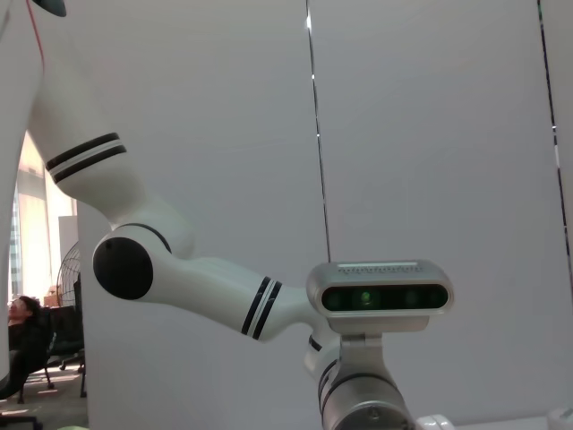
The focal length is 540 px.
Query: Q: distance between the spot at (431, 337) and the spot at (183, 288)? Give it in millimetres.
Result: Around 548 millimetres.
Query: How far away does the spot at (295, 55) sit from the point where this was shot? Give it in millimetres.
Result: Around 933 millimetres.
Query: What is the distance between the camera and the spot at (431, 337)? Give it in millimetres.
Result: Around 921 millimetres.
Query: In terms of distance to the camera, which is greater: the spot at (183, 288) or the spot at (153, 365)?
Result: The spot at (153, 365).
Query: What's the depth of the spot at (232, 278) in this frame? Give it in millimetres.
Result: Around 527 millimetres.
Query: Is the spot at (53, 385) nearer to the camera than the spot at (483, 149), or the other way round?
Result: The spot at (483, 149).
